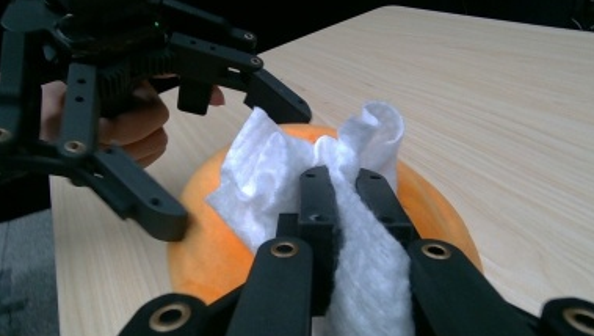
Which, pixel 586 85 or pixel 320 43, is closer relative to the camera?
pixel 586 85

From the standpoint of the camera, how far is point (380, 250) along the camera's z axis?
0.070m

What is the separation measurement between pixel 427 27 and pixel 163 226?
20.51 inches

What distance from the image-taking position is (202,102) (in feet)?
0.676

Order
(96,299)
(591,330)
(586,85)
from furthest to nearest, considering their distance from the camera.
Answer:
1. (586,85)
2. (96,299)
3. (591,330)

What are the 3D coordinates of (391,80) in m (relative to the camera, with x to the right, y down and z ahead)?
(0.110, -0.102, 0.397)

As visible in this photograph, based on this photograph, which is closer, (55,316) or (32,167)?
(32,167)

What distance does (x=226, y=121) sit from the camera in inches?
15.30

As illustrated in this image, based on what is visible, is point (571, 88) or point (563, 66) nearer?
point (571, 88)

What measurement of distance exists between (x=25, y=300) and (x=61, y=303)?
1202 mm

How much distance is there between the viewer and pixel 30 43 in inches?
5.77

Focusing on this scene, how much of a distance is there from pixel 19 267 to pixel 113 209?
4.907ft

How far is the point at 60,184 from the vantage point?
1.136ft

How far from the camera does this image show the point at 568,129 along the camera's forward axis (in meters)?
0.271

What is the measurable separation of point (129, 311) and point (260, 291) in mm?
199

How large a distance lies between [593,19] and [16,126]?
1987 millimetres

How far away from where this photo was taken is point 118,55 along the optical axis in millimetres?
166

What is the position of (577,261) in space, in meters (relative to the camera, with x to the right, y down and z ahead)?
(0.156, 0.052, 0.184)

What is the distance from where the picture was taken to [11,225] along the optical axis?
145.5cm

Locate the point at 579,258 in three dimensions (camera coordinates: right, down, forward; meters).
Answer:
(0.158, 0.050, 0.185)

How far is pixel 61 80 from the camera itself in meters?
0.162

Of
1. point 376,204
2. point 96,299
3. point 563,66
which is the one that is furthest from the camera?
point 563,66

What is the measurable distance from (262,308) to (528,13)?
1.785 meters
